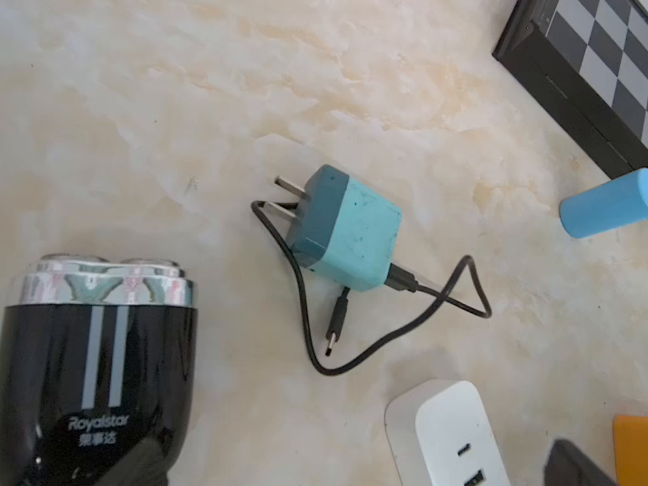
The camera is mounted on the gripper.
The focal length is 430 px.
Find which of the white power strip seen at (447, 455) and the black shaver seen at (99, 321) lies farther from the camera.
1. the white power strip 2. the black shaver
1.
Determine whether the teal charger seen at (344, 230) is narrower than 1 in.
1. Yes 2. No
2.
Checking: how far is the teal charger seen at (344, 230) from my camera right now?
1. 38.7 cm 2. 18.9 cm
2.
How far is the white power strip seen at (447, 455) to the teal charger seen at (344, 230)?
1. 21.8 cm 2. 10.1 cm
2.
